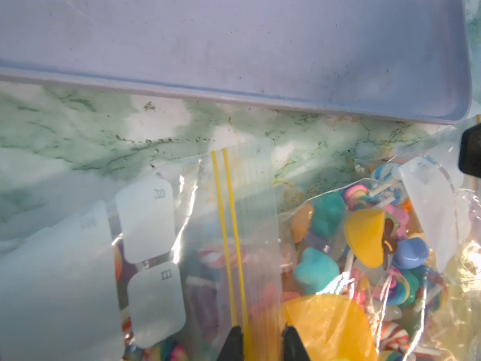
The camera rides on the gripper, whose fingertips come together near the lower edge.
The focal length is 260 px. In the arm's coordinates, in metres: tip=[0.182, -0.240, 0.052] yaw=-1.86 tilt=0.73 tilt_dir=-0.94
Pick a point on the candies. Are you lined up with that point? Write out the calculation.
Candies: at (368, 237)
Going straight down, the gripper lands at: (258, 340)
Error right in the picture ≈ 0.062 m
Error up in the picture ≈ 0.034 m
Picture right, in the arm's axes = (cos(yaw), sin(yaw)) = (cos(-1.86), sin(-1.86)) = (-0.285, -0.958)
Picture up, in the arm's axes = (-sin(yaw), cos(yaw)) = (0.958, -0.285)
Move = error right × picture right + error up × picture up = 0.062 × (-0.285, -0.958) + 0.034 × (0.958, -0.285) = (0.015, -0.069) m
New position = tip + move = (0.182, -0.240) + (0.015, -0.069) = (0.197, -0.309) m
Distance to move = √(0.015² + (-0.069)²) = 0.071 m
Lined up (within 0.02 m)? 0.071 ≥ 0.02, so no
